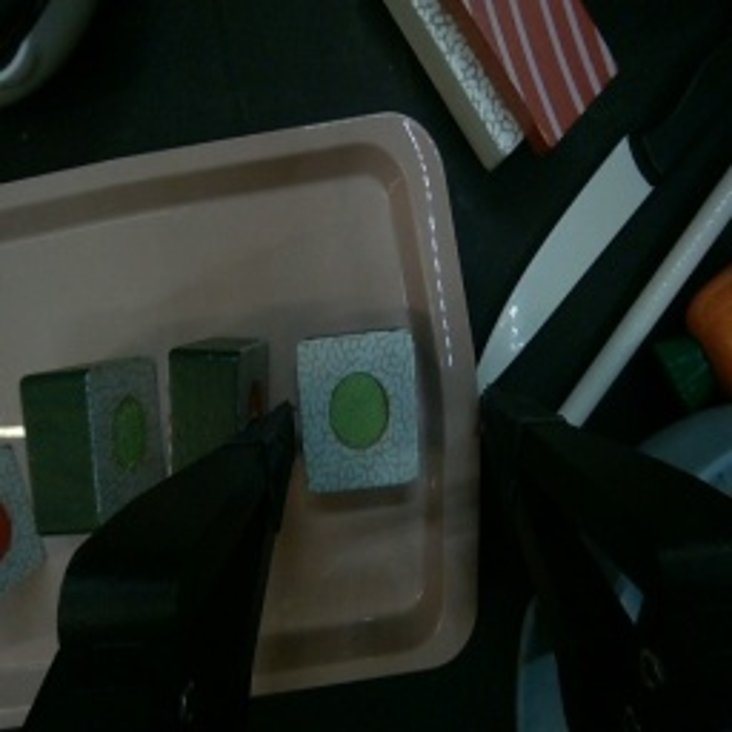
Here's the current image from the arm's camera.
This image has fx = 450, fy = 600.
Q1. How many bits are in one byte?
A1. Eight bits

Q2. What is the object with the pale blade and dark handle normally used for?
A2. It is normally used for cutting food.

Q3. Is the knife at (587, 244) or is the red-and-white striped block at (518, 52) the farther one from the camera? Tell me briefly.
A3. The knife is the farther one.

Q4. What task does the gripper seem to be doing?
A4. It seems to be picking up or placing blocks on the tray.

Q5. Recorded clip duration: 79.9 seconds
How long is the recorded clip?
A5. The recorded clip is 79.9 seconds long.

Q6. Camera distance of pixel (456, 473)? No need to be exact. Tell me briefly.
A6. Looks like 157 mm.

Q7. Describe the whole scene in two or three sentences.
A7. A dimly lit dark surface holds a pinkish-beige tray with several blocks that have green sides or pale crackle-patterned faces with coloured ovals. To the right are a knife with a pale blade, a white stick, an orange and green object, and some bluish rounded items, with a red striped block near the top. Two dark gripper fingers reach in from the bottom.

Q8. Report the depth value at the pink tray at (315, 187). No need to be exact. Tell me briefly.
A8. Roughly 157 mm from the viewpoint.

